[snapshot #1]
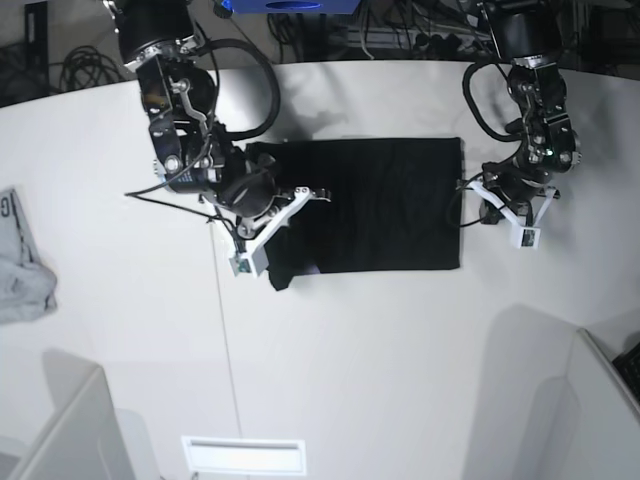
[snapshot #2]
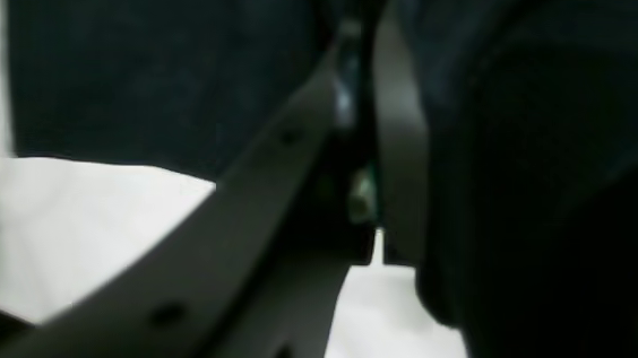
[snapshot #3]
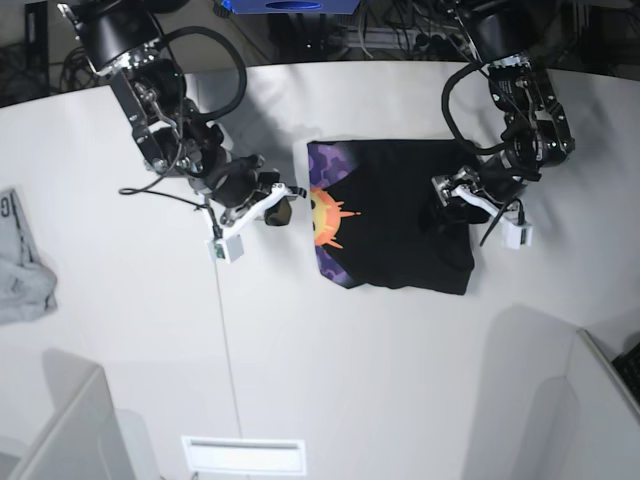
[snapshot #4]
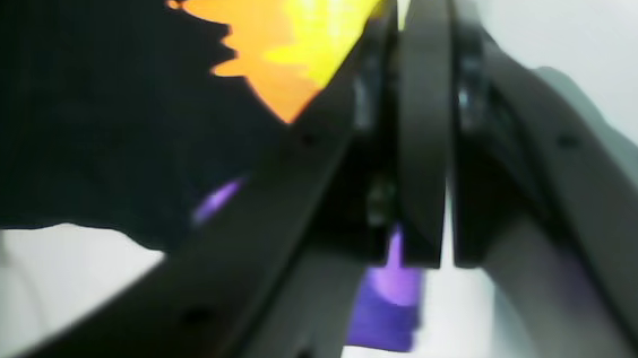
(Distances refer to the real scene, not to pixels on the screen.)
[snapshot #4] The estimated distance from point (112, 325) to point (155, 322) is 0.4 cm.
